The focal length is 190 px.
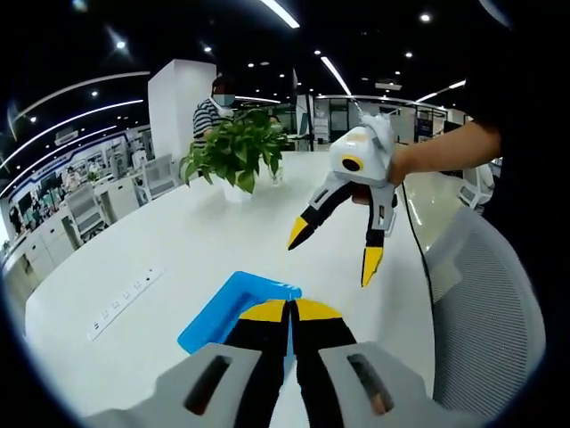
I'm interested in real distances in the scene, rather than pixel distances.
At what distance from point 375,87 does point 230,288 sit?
6.350 meters

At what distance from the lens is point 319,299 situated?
30.7cm

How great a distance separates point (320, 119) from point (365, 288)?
6.269 meters

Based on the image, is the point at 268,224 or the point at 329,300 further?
the point at 268,224

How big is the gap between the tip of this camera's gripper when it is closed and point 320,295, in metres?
0.223

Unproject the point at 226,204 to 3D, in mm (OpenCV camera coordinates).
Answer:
(-244, -41, 706)

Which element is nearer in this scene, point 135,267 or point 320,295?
point 320,295

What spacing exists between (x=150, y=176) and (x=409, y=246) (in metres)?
2.682

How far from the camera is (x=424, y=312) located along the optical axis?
9.29 inches

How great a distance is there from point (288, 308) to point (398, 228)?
0.492m

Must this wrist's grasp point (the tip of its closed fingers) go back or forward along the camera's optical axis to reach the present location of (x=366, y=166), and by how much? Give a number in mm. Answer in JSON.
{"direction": "forward", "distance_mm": 82}

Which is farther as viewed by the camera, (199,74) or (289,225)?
(199,74)

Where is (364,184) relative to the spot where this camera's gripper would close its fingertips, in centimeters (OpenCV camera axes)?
(10.0, -10.1, 12.7)

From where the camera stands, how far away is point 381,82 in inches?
154.84

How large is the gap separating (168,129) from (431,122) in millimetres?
7006

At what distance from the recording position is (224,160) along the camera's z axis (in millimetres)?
568

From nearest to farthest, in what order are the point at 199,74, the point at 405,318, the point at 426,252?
the point at 405,318 → the point at 426,252 → the point at 199,74

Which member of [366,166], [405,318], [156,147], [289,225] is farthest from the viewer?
[156,147]

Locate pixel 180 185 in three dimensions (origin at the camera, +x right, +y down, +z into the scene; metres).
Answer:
(-1.511, -0.419, 2.283)

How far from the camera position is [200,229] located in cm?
54.6

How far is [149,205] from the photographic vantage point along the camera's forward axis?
794 mm

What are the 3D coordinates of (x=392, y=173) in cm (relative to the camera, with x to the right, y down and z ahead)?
(14.4, -5.9, 23.2)

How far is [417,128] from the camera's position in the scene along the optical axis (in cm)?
453.7

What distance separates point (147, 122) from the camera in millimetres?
3671

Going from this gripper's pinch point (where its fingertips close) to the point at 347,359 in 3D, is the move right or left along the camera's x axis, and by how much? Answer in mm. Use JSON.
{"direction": "right", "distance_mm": 17}

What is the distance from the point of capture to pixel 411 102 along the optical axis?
14.142 ft

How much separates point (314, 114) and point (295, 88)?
4.494m
